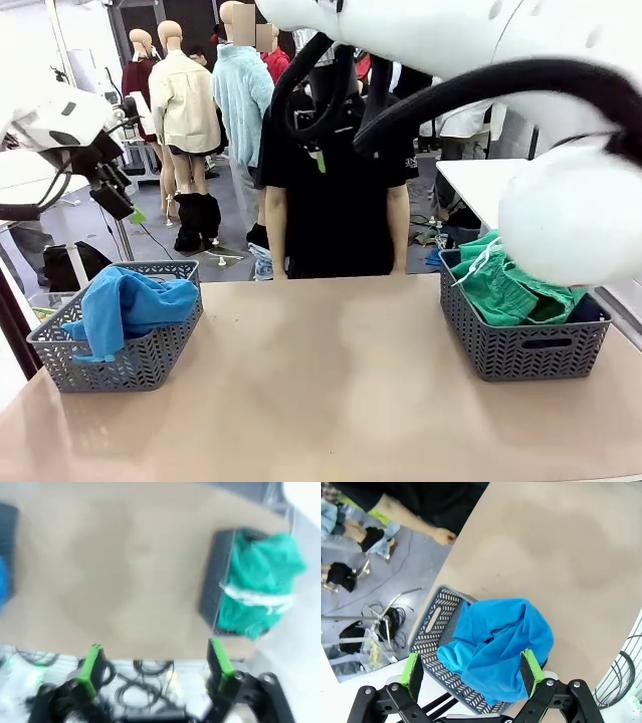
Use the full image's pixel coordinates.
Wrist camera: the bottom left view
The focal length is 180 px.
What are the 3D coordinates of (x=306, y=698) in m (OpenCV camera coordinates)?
(1.332, 0.831, 1.125)

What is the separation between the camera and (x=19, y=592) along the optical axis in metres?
0.441

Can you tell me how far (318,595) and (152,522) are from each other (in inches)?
59.77

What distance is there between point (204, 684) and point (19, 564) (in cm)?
91.9

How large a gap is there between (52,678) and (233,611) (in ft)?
2.749

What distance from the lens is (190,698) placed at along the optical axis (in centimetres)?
77.3

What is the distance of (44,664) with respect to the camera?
689 mm

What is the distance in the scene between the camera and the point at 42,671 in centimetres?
69.9

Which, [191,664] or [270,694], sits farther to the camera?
[191,664]

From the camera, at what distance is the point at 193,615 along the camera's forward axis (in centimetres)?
58.2

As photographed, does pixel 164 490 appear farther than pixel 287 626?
No

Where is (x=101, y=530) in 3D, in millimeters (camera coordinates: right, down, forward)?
(-156, -202, 433)

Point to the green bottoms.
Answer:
[258,589]

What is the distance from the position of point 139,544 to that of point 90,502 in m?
0.176

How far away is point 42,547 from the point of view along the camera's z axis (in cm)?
41.4

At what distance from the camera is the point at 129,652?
0.590m

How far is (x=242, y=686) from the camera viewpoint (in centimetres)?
8.2

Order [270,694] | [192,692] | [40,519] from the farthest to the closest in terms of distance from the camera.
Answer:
[192,692] → [40,519] → [270,694]
